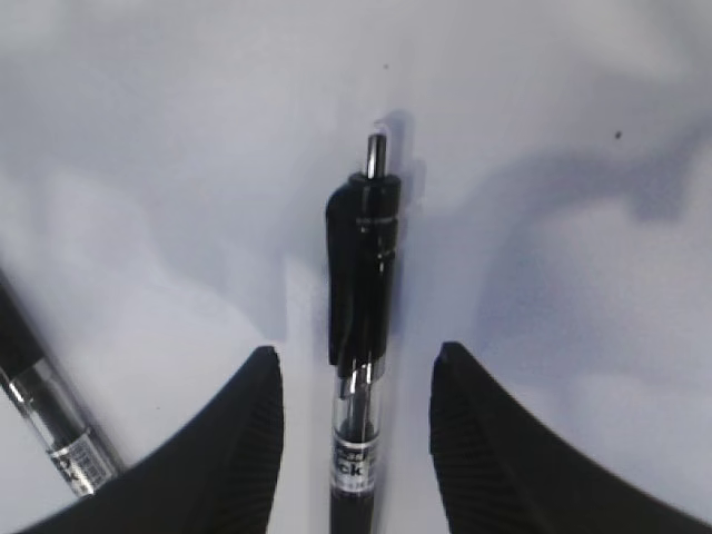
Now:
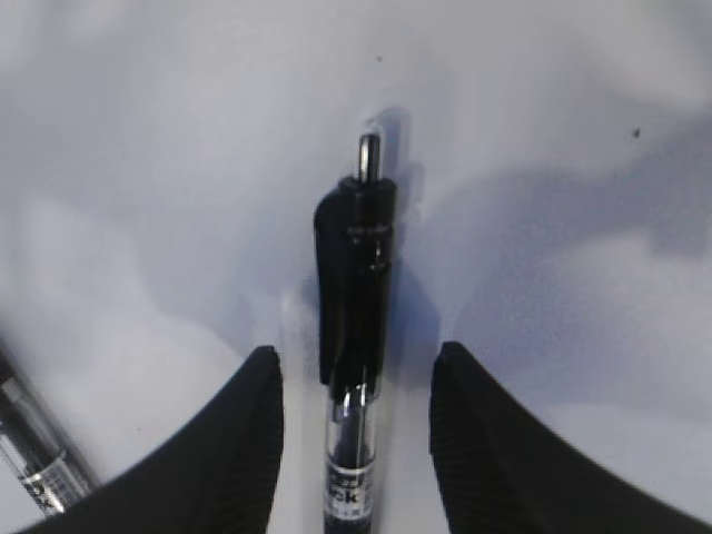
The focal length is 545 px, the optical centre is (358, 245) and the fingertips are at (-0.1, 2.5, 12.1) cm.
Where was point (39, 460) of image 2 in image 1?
[66, 435]
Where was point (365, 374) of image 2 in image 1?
[370, 356]
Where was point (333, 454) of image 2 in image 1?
[339, 429]
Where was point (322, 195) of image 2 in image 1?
[333, 189]
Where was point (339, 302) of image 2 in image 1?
[348, 285]
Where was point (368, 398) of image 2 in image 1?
[374, 376]
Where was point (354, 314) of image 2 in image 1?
[361, 297]
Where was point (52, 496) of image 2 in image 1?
[78, 470]
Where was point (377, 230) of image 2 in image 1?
[383, 221]
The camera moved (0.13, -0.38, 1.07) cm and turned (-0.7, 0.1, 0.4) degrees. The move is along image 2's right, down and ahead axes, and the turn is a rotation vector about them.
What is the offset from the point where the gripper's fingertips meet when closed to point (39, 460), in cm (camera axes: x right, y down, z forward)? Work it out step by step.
Same point in image 1: (66, 435)
Lens distortion: small
Corrected for the turn = (66, 435) rotated by (0.7, -0.1, -0.4) degrees = (67, 430)
Shift in y = 430 - 460 = -30 px
Pixels from centre = 430 - 245 = 185 px
Depth = (focal length * move down - pixels from centre * move ahead) / shift = (545 * (-0.38) - 185 * 1.07) / (-30) = (-207.1 - 197.95) / (-30) = -405.05 / (-30) = 13.5 cm
Right of the camera = (x - centre x) * depth / focal length = (39 - 358) * 13.5 / 545 = -7.9 cm
Down from the camera = (y - centre y) * depth / focal length = (460 - 245) * 13.5 / 545 = 5.3 cm
Offset = (right, down, depth) - fingertips = (-7.9, 5.3, 13.5) - (-0.1, 2.5, 12.1) = (-7.8, 2.8, 1.4) cm
Between the fingers? no
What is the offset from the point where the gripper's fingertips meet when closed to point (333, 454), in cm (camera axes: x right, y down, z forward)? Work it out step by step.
Same point in image 1: (339, 429)
Lens distortion: small
Corrected for the turn = (339, 429) rotated by (0.7, -0.1, -0.4) degrees = (339, 422)
Shift in y = 422 - 454 = -32 px
Pixels from centre = 422 - 245 = 177 px
Depth = (focal length * move down - pixels from centre * move ahead) / shift = (545 * (-0.38) - 177 * 1.07) / (-32) = (-207.1 - 189.39) / (-32) = -396.49 / (-32) = 12.4 cm
Right of the camera = (x - centre x) * depth / focal length = (333 - 358) * 12.4 / 545 = -0.6 cm
Down from the camera = (y - centre y) * depth / focal length = (454 - 245) * 12.4 / 545 = 4.8 cm
Offset = (right, down, depth) - fingertips = (-0.6, 4.8, 12.4) - (-0.1, 2.5, 12.1) = (-0.5, 2.3, 0.3) cm
Between the fingers? no
